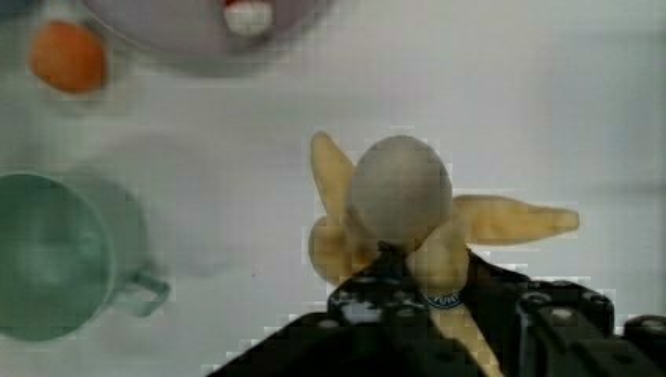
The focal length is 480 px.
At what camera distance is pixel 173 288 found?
39.0 centimetres

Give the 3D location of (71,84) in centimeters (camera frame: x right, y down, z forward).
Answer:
(-20.4, -7.5, 36.9)

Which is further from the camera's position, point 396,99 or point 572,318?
point 396,99

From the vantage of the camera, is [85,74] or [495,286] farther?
[85,74]

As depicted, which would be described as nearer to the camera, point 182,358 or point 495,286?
point 495,286

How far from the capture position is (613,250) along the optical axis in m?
0.387

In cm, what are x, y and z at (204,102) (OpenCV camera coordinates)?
(-10.9, -6.5, 39.0)

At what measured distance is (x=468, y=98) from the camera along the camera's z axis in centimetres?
39.0

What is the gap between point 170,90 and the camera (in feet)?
1.278

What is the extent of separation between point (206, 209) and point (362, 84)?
161 mm

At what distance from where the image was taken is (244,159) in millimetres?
392

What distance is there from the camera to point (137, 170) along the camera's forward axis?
15.39 inches

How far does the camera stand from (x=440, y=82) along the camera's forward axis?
0.389m

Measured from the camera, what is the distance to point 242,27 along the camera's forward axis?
37.6 cm

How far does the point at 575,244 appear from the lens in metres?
0.387

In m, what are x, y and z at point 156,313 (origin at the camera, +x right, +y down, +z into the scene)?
(-0.147, 0.104, 0.389)

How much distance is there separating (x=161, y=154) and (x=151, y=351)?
157mm

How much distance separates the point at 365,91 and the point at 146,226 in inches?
8.13

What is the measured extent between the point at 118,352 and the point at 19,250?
109mm

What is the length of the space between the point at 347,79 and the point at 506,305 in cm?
28.3

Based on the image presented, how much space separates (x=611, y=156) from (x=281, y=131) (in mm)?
264
